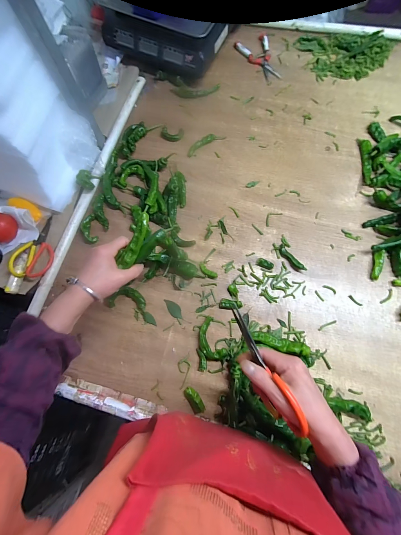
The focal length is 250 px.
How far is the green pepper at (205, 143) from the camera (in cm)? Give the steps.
Edges: (188, 156), (225, 137)
True size ≈ 11.5 cm
Size in the image = sqrt((225 - 188)^2 + (156 - 137)^2) = 42 px
Distance from the camera = focal length * true size / size in the image = 250 * 11.5 / 42 = 68.5 cm
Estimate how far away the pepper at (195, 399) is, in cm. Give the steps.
Edges: (186, 386), (202, 413)
True size ≈ 6.0 cm
Size in the image = sqrt((202 - 186)^2 + (413 - 386)^2) = 31 px
Distance from the camera = focal length * true size / size in the image = 250 * 6.0 / 31 = 48.4 cm
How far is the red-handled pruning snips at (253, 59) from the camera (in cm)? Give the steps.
Edges: (263, 34), (277, 78)
True size ≈ 14.8 cm
Size in the image = sqrt((277 - 263)^2 + (78 - 34)^2) = 46 px
Distance from the camera = focal length * true size / size in the image = 250 * 14.8 / 46 = 80.4 cm
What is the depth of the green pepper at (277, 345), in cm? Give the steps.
Edges: (252, 336), (311, 352)
True size ≈ 12.3 cm
Size in the image = sqrt((311 - 252)^2 + (352 - 336)^2) = 61 px
Distance from the camera = focal length * true size / size in the image = 250 * 12.3 / 61 = 50.4 cm
